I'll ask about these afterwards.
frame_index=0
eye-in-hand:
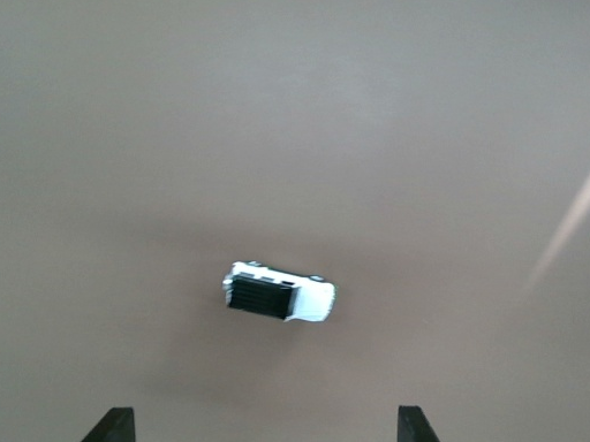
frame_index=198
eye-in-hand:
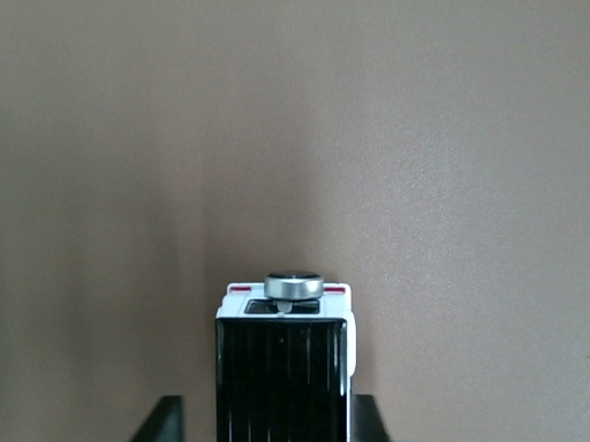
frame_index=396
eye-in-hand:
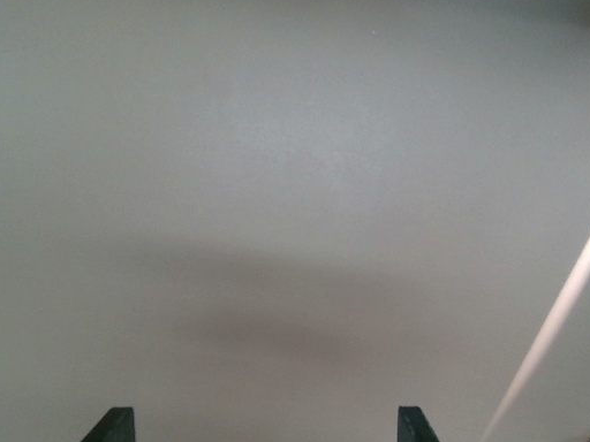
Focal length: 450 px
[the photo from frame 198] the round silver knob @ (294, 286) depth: 151 mm
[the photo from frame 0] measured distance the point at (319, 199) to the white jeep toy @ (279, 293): 124 mm
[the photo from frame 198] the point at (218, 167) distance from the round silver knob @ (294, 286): 68 mm
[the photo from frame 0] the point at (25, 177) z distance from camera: 546 mm
